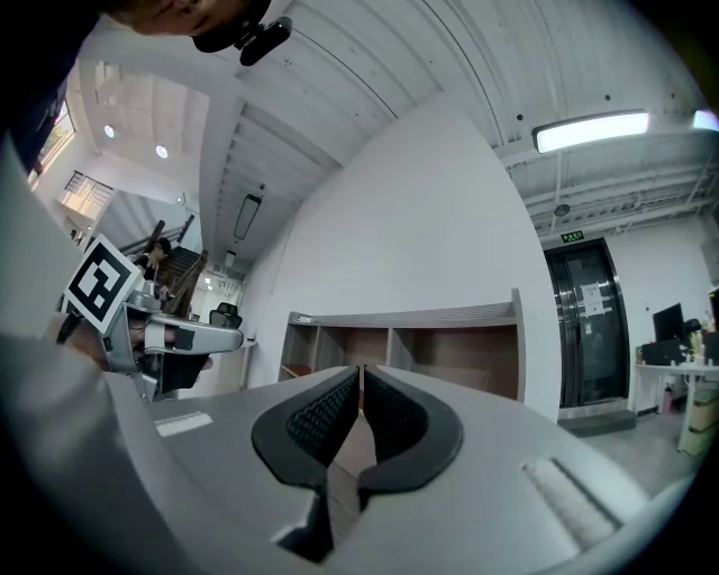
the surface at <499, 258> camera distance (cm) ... 35
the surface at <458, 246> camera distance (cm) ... 44
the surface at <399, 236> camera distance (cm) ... 62
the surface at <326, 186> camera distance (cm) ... 156
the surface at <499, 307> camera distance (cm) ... 32
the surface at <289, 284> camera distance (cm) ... 134
